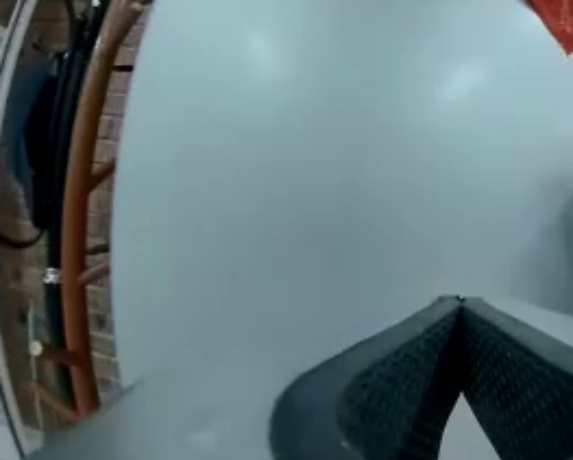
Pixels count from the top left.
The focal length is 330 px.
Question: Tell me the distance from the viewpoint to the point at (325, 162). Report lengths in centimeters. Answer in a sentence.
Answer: The distance from the camera to the point at (325, 162) comes out to 16.9 centimetres.

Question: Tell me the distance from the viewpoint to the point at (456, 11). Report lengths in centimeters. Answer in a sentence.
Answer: The distance from the camera to the point at (456, 11) comes out to 14.7 centimetres.

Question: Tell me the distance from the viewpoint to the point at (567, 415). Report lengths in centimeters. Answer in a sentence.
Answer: The distance from the camera to the point at (567, 415) comes out to 5.5 centimetres.

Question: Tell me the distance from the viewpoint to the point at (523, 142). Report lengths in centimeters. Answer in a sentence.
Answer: The distance from the camera to the point at (523, 142) comes out to 15.2 centimetres.

